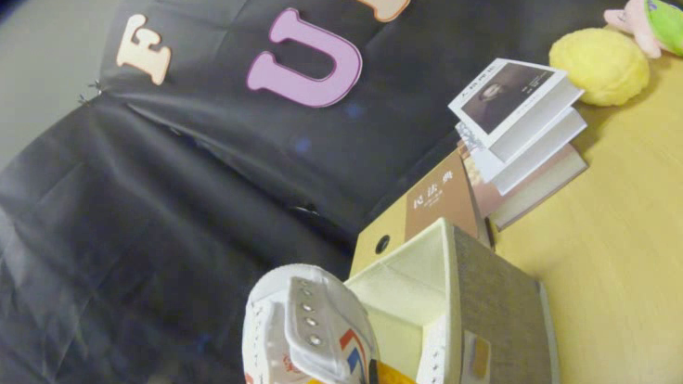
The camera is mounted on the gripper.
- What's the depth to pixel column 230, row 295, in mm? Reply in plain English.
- From the viewpoint of this photo, pixel column 230, row 295 is 849 mm away.
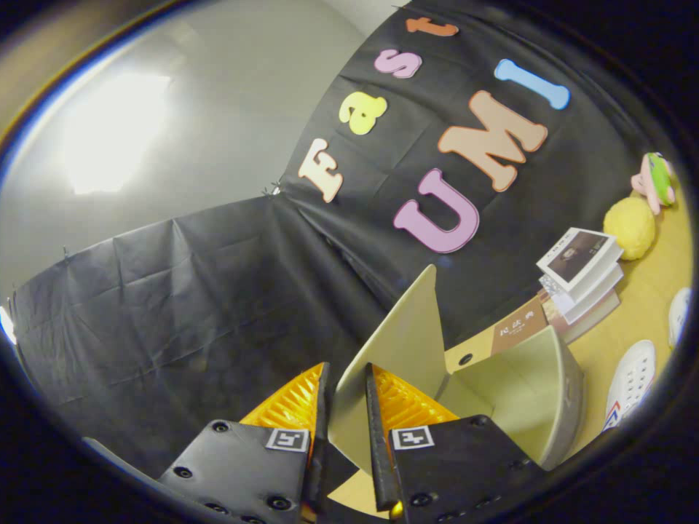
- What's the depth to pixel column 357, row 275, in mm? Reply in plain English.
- From the viewpoint of this photo, pixel column 357, row 275 is 1287 mm away.
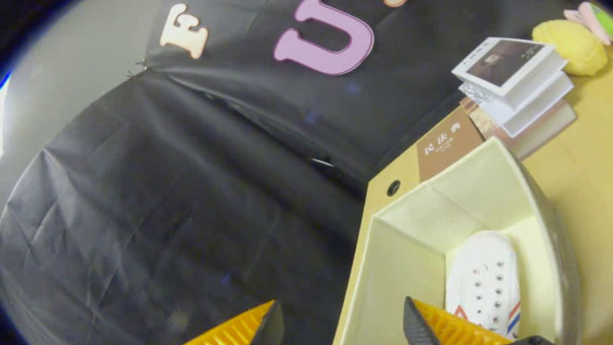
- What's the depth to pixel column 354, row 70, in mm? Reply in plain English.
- From the viewpoint of this photo, pixel column 354, row 70 is 845 mm away.
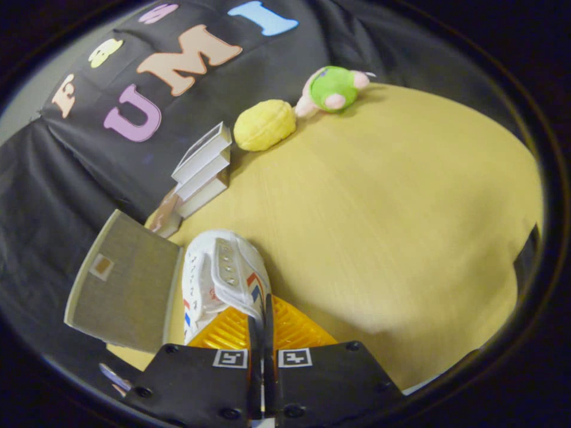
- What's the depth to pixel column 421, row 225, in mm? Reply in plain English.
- From the viewpoint of this photo, pixel column 421, row 225 is 159 mm away.
